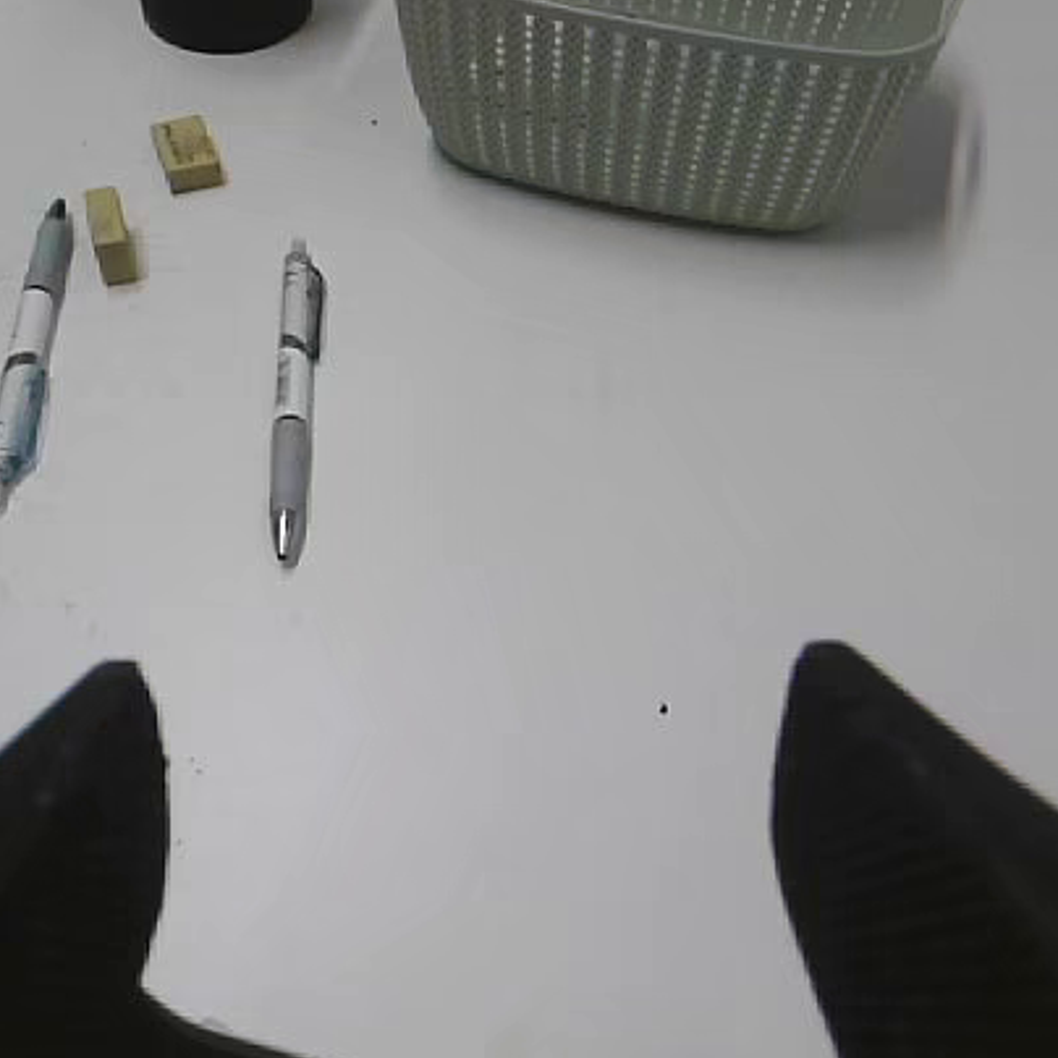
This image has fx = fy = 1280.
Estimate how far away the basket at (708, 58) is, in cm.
45.9
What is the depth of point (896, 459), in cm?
43.1
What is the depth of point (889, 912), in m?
0.096
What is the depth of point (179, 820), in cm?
34.9
